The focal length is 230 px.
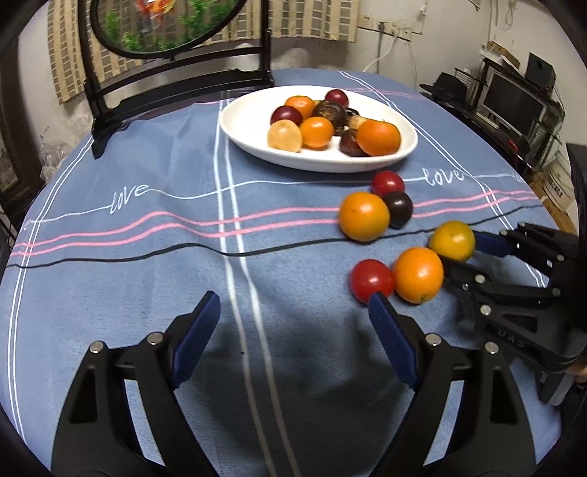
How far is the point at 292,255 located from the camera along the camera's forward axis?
0.162 m

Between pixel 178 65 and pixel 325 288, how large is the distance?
0.419 metres

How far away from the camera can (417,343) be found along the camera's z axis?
6.9cm

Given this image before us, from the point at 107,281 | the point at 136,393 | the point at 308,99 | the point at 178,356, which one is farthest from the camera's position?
the point at 308,99

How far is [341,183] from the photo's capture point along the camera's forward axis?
8.55 inches

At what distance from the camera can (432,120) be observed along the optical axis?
1.092 feet

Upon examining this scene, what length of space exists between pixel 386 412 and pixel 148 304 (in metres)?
0.172

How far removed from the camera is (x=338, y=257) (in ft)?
0.533

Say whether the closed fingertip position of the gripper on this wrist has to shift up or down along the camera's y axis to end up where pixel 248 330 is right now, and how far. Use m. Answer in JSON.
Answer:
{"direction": "down", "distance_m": 0.024}

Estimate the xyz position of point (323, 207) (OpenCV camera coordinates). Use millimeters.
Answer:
(26, -22, 193)

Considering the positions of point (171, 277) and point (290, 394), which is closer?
point (290, 394)

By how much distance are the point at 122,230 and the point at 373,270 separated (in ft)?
0.704

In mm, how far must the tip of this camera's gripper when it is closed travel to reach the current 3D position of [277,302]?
16

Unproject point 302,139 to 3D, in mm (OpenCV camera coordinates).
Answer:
(10, -102, 231)

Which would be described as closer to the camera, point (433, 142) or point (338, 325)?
point (338, 325)

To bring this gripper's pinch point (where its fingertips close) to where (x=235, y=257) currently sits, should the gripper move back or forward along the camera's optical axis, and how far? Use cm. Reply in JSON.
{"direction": "forward", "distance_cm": 3.0}

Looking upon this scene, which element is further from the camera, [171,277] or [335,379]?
[171,277]

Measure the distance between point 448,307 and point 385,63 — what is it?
1251 mm

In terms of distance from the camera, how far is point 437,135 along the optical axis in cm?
29.7

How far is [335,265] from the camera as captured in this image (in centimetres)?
15.9

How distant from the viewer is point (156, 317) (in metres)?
0.126

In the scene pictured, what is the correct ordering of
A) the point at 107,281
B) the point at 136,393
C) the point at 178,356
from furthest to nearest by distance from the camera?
the point at 107,281
the point at 136,393
the point at 178,356

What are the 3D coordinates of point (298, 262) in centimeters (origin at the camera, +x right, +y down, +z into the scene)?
(0.4, 2.1, 15.9)

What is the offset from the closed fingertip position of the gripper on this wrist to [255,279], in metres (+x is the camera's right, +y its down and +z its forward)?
(-0.026, -0.003, 0.019)

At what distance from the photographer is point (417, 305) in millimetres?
139

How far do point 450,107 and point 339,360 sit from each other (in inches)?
54.15

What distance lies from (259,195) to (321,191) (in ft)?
0.191
